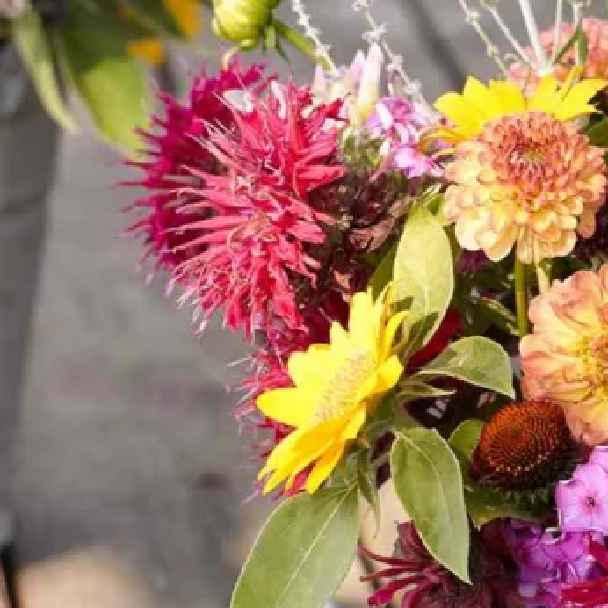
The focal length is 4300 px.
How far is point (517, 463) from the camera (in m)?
1.555
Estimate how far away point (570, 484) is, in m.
1.558
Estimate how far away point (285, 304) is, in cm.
157.9
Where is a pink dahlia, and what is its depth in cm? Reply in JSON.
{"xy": [250, 208], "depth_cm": 158.4}
